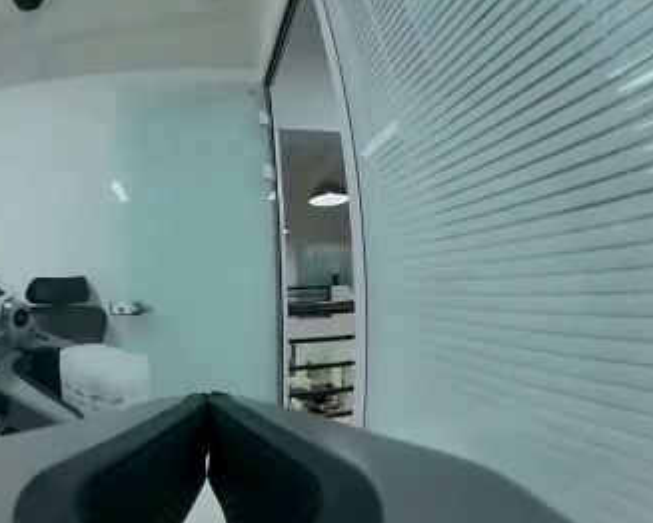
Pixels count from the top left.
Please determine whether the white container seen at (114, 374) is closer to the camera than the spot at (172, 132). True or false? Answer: true
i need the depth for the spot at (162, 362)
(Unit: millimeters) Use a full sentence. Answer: Relative to the camera, the spot at (162, 362) sits at a depth of 1375 millimeters.
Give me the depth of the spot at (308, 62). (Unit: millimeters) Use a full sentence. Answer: The spot at (308, 62) is at a depth of 1661 millimeters.
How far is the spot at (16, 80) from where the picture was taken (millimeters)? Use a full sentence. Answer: The spot at (16, 80) has a depth from the camera of 1133 millimeters.
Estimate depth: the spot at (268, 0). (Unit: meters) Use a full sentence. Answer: The camera is separated from the spot at (268, 0) by 1.299 meters.
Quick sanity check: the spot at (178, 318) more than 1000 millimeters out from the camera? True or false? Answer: true
